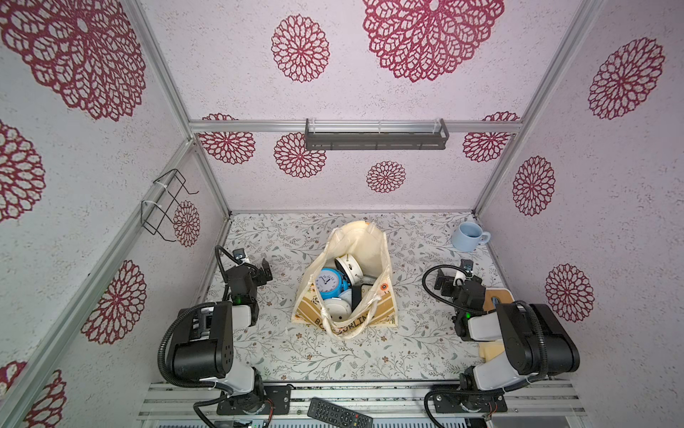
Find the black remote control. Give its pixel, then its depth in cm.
(318, 408), 72.3 cm
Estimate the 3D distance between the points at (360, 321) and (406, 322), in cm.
20.7
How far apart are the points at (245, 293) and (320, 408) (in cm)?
37.6
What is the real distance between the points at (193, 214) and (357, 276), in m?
0.67
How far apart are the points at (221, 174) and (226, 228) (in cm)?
24.2
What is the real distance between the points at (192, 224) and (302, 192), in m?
0.46
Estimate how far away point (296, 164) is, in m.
1.09
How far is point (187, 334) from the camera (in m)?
0.47
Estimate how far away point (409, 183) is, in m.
1.17
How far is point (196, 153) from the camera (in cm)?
99.6
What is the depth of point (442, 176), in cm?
114.7
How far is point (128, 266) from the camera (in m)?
0.70
